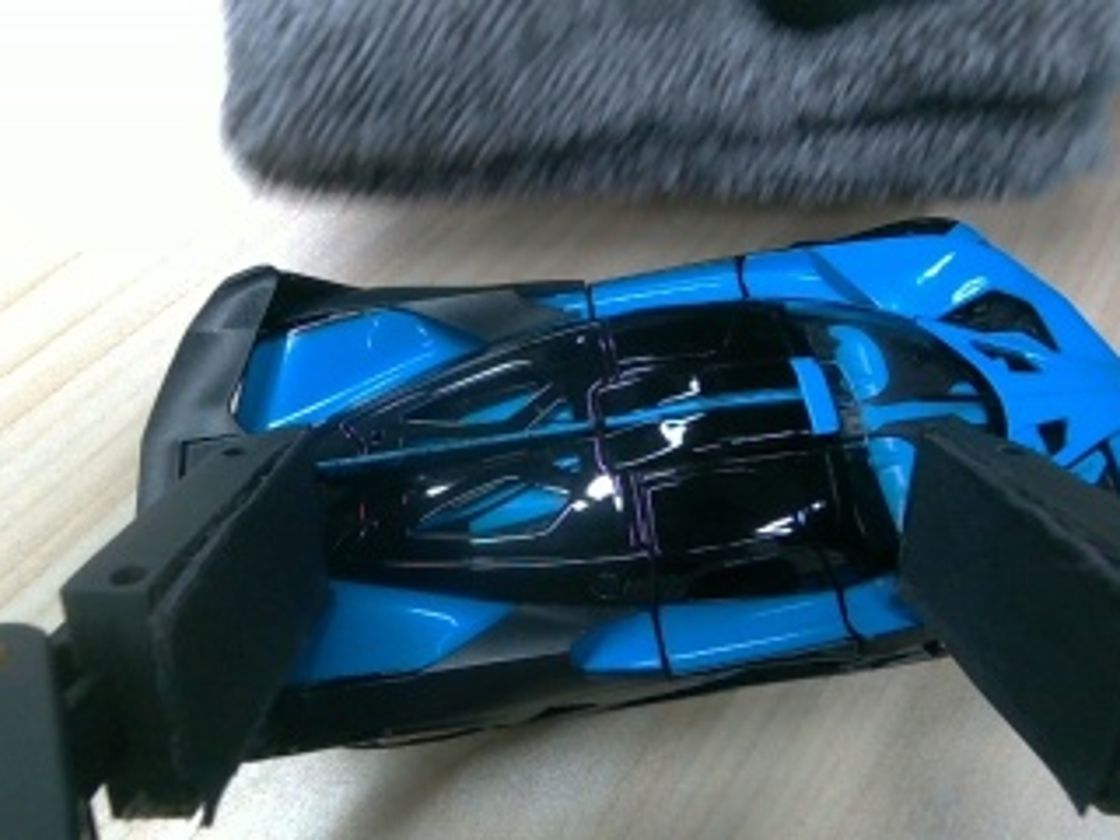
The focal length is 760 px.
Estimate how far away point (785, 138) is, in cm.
13.1
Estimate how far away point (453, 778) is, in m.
0.113
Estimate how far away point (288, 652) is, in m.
0.079
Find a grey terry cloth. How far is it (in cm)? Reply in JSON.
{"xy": [400, 96], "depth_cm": 12.2}
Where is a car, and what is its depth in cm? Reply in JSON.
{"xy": [614, 449], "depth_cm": 9.2}
